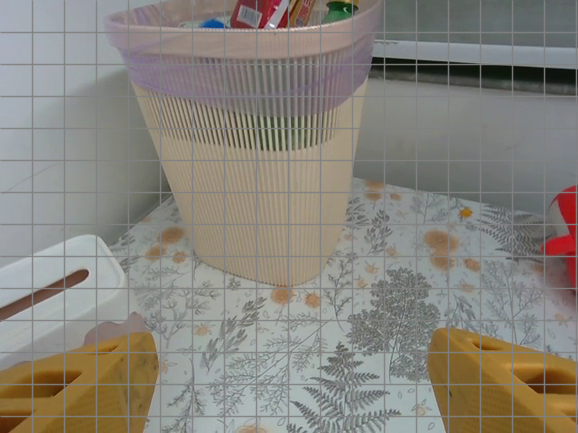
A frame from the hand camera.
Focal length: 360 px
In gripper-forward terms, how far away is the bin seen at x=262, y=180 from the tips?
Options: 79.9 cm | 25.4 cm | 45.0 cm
25.4 cm
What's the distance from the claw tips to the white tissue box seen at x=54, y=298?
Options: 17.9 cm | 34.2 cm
34.2 cm
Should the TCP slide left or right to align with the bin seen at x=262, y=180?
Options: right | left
left
